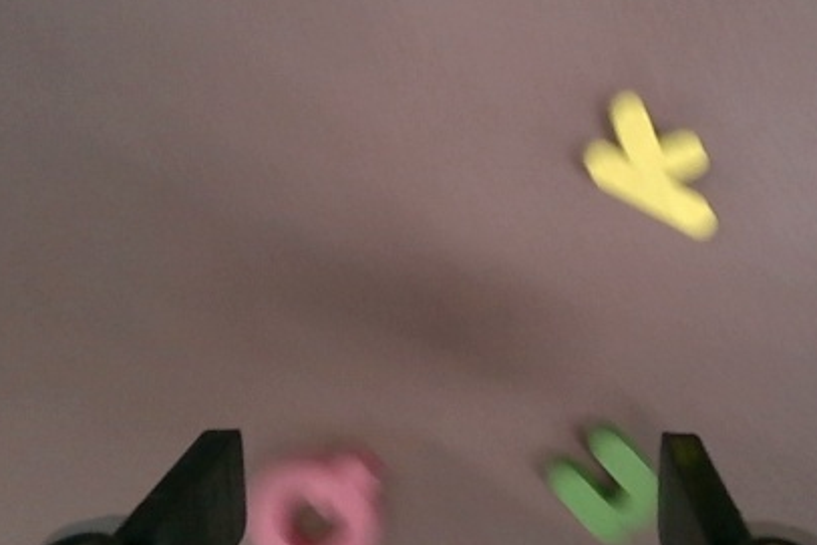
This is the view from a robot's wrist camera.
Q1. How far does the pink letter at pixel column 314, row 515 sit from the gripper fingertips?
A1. Approximately 6.9 centimeters.

